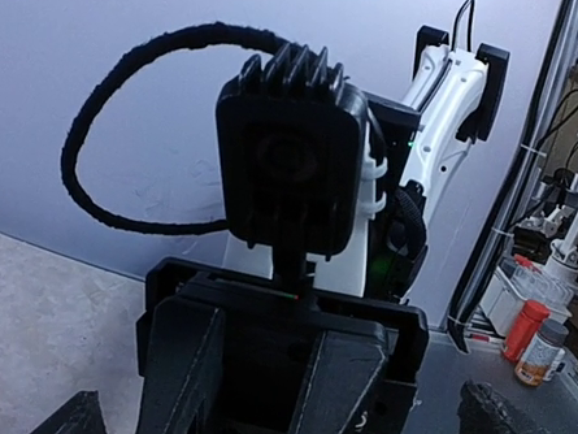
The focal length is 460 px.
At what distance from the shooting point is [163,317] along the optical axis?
5.16 inches

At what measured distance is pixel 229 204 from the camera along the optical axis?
11.9 cm

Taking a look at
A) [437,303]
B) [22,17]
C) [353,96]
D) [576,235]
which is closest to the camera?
[353,96]

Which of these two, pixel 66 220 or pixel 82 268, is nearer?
pixel 82 268

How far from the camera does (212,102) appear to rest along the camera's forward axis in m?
0.65

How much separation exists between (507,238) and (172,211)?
54.9 centimetres

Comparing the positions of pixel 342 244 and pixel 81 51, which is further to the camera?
pixel 81 51

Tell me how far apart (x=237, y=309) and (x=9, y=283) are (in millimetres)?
519

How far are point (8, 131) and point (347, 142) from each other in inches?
28.81

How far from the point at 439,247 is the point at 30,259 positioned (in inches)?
25.25

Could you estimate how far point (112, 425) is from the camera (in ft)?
1.26

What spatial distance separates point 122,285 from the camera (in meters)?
0.62

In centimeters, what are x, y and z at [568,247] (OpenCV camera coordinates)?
(82.5, 10.1, 118.5)

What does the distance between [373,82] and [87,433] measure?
63.6 centimetres

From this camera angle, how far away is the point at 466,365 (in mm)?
682

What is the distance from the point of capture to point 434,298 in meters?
0.77

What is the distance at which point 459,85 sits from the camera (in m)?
0.37

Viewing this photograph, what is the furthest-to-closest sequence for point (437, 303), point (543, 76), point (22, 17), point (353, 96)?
1. point (437, 303)
2. point (543, 76)
3. point (22, 17)
4. point (353, 96)

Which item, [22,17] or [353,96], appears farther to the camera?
[22,17]

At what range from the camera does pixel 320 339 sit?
0.13 metres

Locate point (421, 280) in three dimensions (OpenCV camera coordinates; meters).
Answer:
(0.226, 0.109, 0.761)

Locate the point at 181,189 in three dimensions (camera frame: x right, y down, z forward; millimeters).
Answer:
(-166, -42, 692)

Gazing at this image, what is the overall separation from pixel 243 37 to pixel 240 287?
7.9 centimetres
